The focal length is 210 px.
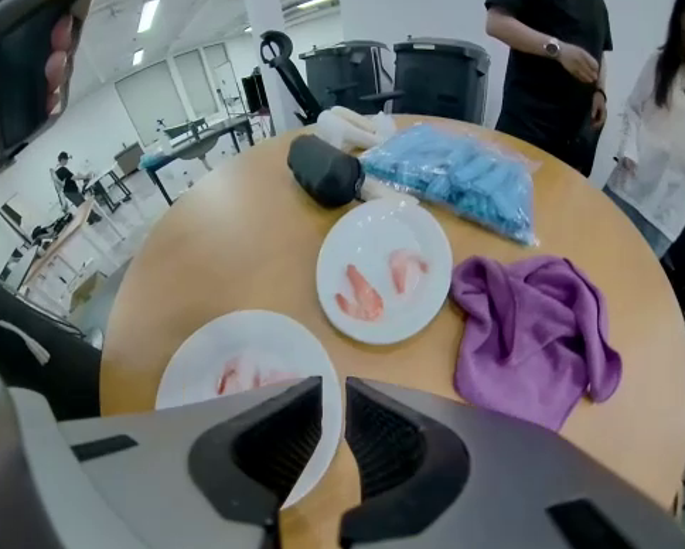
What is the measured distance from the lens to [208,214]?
0.30m

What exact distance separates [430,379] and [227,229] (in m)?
0.29

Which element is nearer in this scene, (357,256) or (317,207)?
(357,256)

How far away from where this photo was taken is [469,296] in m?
0.16

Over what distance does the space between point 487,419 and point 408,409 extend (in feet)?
0.10

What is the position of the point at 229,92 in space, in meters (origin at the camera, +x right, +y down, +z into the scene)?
(-2.315, -3.776, 3.303)

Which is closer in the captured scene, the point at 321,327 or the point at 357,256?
the point at 321,327

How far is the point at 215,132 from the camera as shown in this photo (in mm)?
1453

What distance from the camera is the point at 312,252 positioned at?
228 millimetres

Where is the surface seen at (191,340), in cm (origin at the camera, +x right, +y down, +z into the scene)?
(-13.5, 5.9, 16.3)

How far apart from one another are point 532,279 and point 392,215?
6.36 inches

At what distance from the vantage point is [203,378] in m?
0.15

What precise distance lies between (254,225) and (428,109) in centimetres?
144.6

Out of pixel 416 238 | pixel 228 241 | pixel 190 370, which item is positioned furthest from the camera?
pixel 228 241

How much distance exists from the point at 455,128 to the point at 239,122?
1.92 meters

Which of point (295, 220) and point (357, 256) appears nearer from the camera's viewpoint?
point (357, 256)

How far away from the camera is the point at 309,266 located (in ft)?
0.71

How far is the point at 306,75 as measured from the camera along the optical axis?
1.35 m

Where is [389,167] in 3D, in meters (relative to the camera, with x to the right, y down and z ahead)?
(0.065, -0.145, 0.268)

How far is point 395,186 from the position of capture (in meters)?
0.27

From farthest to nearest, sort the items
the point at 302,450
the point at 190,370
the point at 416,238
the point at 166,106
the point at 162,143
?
the point at 166,106 → the point at 162,143 → the point at 416,238 → the point at 190,370 → the point at 302,450

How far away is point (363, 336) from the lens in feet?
0.51

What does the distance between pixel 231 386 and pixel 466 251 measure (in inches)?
10.14
